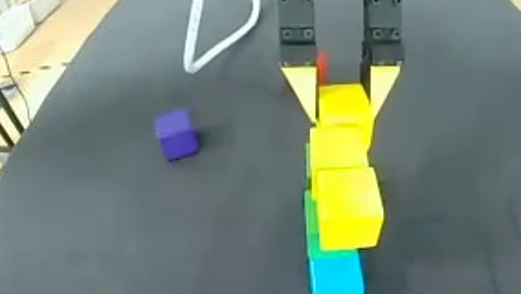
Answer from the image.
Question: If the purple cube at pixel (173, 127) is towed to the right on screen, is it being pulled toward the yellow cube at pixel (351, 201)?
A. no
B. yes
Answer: B

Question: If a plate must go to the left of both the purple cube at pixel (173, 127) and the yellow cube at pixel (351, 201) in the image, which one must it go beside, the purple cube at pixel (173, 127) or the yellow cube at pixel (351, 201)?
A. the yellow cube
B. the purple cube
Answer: B

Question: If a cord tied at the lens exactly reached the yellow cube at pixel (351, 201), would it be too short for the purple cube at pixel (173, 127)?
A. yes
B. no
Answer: A

